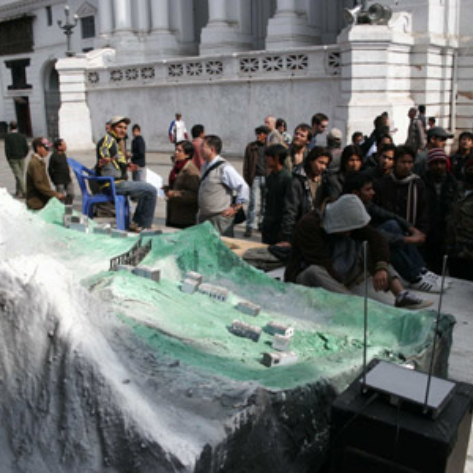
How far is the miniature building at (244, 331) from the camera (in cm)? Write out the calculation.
Edge pixels: (228, 326), (260, 336)
Actual span ≈ 19.4 cm
Apparent span = sqrt((260 - 228)^2 + (336 - 326)^2) = 34 px
Focal length ≈ 560 px
Distance = focal length * actual span / apparent span = 560 * 19.4 / 34 = 319.5 cm
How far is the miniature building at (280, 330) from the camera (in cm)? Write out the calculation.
Edge pixels: (263, 327), (294, 332)
Actual span ≈ 17.7 cm
Apparent span = sqrt((294 - 263)^2 + (332 - 327)^2) = 31 px
Distance = focal length * actual span / apparent span = 560 * 17.7 / 31 = 319.7 cm
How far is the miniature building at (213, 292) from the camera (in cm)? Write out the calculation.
Edge pixels: (198, 285), (228, 297)
Actual span ≈ 21.6 cm
Apparent span = sqrt((228 - 198)^2 + (297 - 285)^2) = 32 px
Distance = focal length * actual span / apparent span = 560 * 21.6 / 32 = 378.0 cm
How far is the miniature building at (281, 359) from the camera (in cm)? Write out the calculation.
Edge pixels: (261, 359), (298, 358)
Actual span ≈ 18.5 cm
Apparent span = sqrt((298 - 261)^2 + (359 - 358)^2) = 37 px
Distance = focal length * actual span / apparent span = 560 * 18.5 / 37 = 280.0 cm
